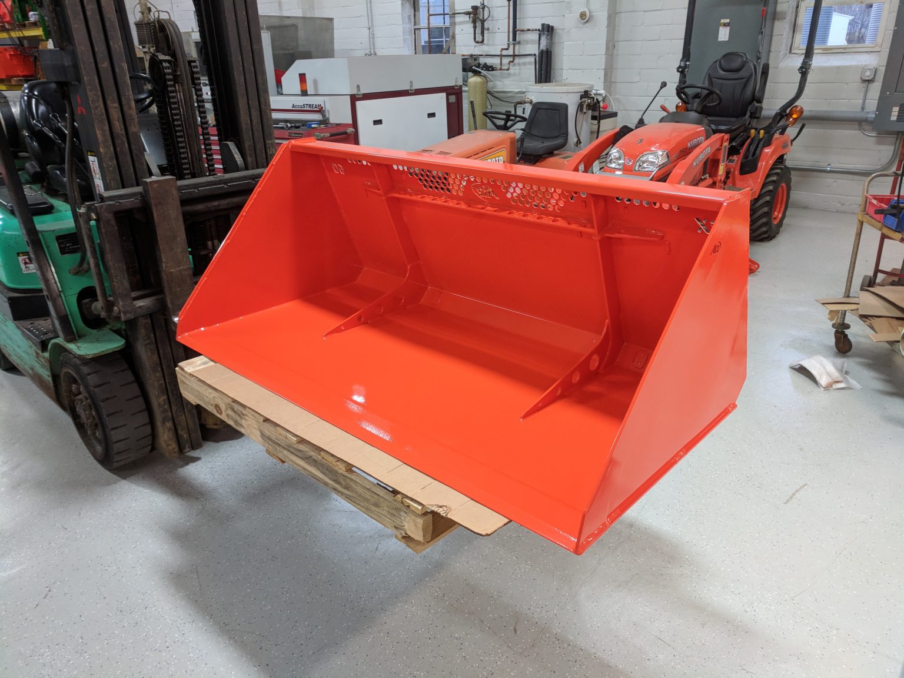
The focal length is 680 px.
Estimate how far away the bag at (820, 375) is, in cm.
340.6
